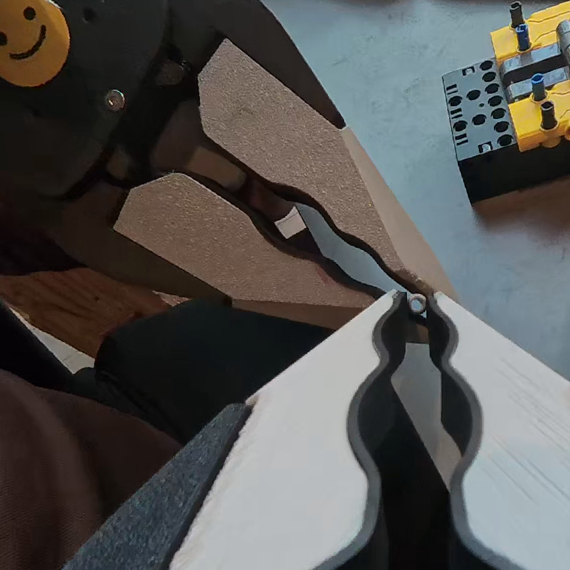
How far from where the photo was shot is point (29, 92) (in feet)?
0.59

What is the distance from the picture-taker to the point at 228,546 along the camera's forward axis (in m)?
0.07

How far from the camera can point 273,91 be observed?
0.16 m

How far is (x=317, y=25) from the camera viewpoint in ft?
1.21

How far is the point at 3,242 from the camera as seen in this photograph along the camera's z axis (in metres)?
0.35

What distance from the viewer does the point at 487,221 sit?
0.22 meters

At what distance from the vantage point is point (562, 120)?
0.18 meters

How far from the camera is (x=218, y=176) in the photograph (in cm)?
19.0

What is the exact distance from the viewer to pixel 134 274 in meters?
0.18
